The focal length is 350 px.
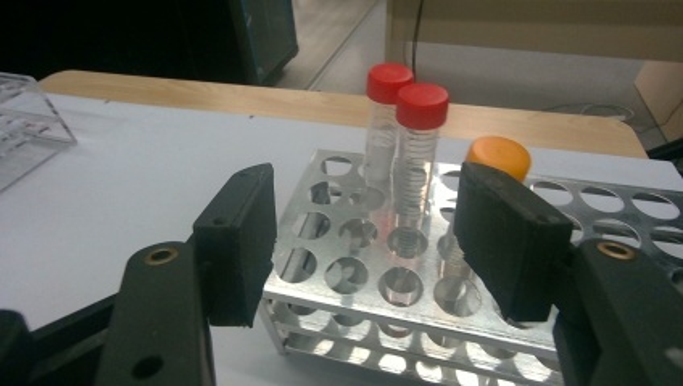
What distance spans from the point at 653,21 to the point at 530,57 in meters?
0.917

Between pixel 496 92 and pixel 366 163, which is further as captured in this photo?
pixel 496 92

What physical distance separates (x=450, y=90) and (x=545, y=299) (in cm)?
182.5

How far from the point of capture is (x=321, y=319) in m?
0.163

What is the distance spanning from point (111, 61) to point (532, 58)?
2082 millimetres

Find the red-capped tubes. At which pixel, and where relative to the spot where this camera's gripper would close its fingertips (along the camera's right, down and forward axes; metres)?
(406, 90), offset (0.018, -0.048, 0.030)

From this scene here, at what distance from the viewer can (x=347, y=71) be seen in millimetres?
1984

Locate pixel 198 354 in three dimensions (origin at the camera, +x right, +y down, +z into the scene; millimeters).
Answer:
(-20, 23, 49)

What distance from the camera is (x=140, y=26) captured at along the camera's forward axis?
4.136ft

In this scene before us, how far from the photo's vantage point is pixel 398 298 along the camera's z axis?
0.144 meters

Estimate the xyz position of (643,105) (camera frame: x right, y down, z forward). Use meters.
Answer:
(1.372, -0.398, 1.578)

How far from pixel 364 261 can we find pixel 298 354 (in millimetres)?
84

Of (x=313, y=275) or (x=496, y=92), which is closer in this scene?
(x=313, y=275)

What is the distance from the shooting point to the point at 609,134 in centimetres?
36.5

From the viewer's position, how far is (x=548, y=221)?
7.2 cm

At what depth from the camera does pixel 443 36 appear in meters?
1.315

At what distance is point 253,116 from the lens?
1.272 ft

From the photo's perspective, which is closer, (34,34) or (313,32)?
(34,34)

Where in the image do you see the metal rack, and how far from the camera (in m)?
(355, 279), 0.151 m
